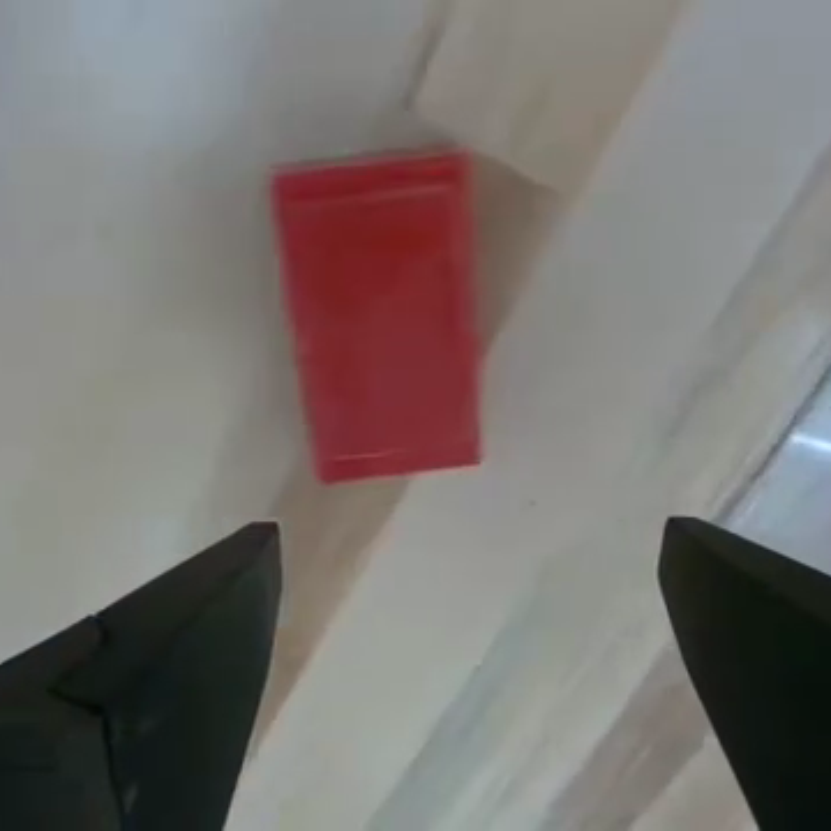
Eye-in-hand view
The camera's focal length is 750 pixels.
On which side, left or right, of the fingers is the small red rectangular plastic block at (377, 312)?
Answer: left
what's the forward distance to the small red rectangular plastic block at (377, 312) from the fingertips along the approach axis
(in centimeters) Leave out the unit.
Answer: 4.8
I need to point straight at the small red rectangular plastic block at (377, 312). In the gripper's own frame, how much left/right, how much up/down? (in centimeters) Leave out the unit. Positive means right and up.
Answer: (-1.7, 2.6)
